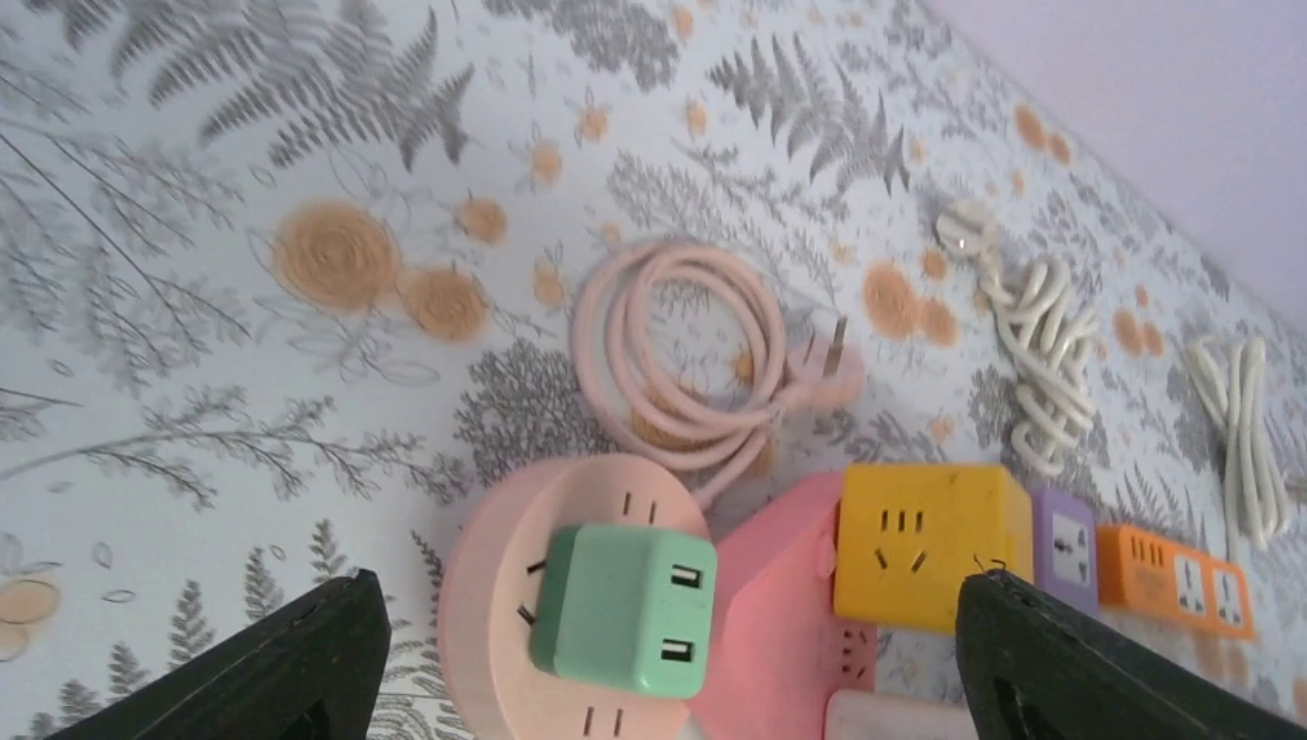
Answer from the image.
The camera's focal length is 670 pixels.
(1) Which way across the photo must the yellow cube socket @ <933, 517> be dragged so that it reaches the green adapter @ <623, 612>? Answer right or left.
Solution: left
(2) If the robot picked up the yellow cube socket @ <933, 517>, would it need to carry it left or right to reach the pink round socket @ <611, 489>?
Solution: left
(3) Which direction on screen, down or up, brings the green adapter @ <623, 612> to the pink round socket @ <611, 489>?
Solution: up
